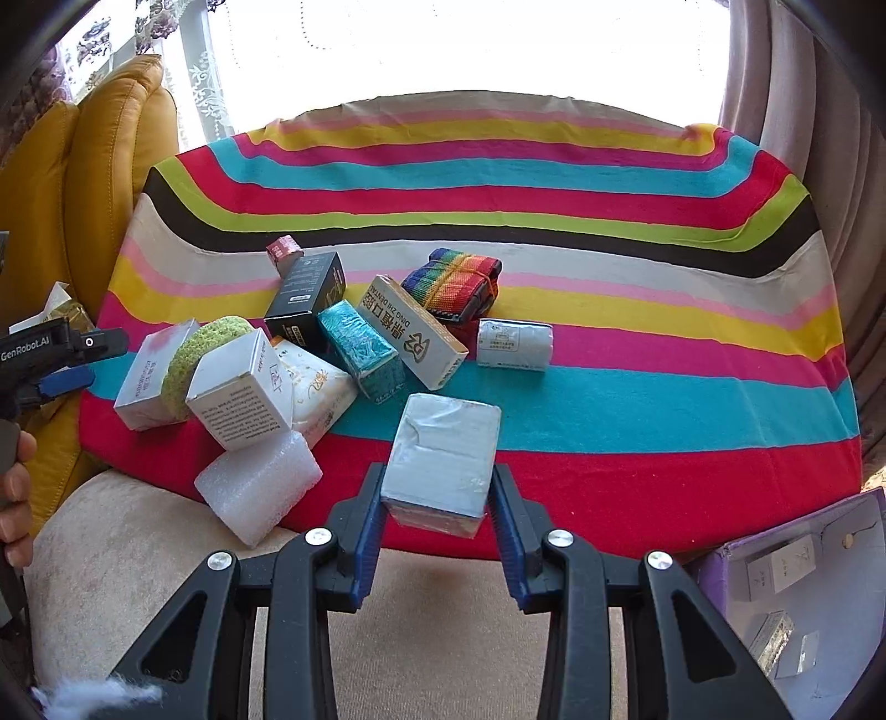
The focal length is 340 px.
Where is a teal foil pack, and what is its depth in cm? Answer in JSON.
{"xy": [374, 363], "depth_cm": 18.7}
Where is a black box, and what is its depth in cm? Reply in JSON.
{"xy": [312, 286], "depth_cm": 22.8}
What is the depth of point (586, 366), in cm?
21.4
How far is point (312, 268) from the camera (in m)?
0.244
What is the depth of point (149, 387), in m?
0.186
